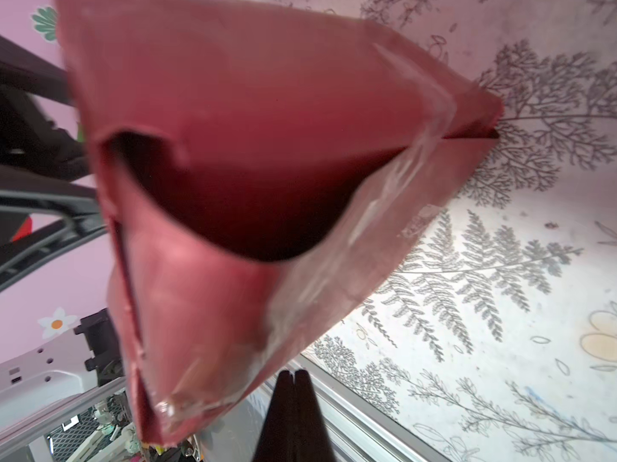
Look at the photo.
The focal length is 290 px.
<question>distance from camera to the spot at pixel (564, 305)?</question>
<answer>123 mm.</answer>
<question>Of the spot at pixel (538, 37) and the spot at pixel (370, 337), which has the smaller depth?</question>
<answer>The spot at pixel (538, 37).</answer>
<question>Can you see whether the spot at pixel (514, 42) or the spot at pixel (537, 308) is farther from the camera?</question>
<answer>The spot at pixel (537, 308).</answer>
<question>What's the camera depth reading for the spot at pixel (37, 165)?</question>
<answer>133 mm.</answer>
